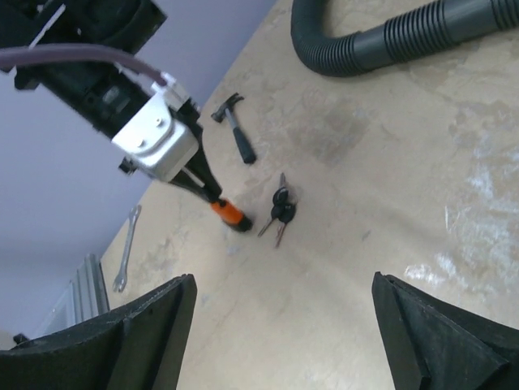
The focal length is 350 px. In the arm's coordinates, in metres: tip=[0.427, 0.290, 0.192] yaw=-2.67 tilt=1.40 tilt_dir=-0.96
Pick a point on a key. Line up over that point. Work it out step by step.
Key: pixel (286, 217)
Spot straight below the gripper: (432, 353)
Gap right in the image ≈ -0.125 m
Gap up in the image ≈ 0.164 m
Image right, in the arm's axes = (cos(yaw), sin(yaw)) = (cos(-2.67), sin(-2.67)) = (-0.891, -0.454)
Image up, in the arm's axes = (-sin(yaw), cos(yaw)) = (0.454, -0.891)
Move = gap right * image right + gap up * image up = -0.125 * (-0.891, -0.454) + 0.164 * (0.454, -0.891) = (0.186, -0.089) m
Target = tip + move = (0.427, 0.290) + (0.186, -0.089) = (0.613, 0.201) m
Length of the move = sqrt(0.186^2 + (-0.089)^2) = 0.206 m
Lined up to begin with (within 0.02 m)? 0.206 >= 0.02, so no
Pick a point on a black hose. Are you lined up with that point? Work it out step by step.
Black hose: pixel (446, 22)
Spot straight below the gripper: (432, 353)
Gap right in the image ≈ 0.100 m
Gap up in the image ≈ 0.265 m
Image right, in the arm's axes = (cos(yaw), sin(yaw)) = (cos(-2.67), sin(-2.67)) = (-0.891, -0.454)
Image up, in the arm's axes = (-sin(yaw), cos(yaw)) = (0.454, -0.891)
Move = gap right * image right + gap up * image up = 0.100 * (-0.891, -0.454) + 0.265 * (0.454, -0.891) = (0.031, -0.282) m
Target = tip + move = (0.427, 0.290) + (0.031, -0.282) = (0.458, 0.008) m
Length of the move = sqrt(0.031^2 + (-0.282)^2) = 0.284 m
Lined up (within 0.02 m)? 0.284 >= 0.02, so no
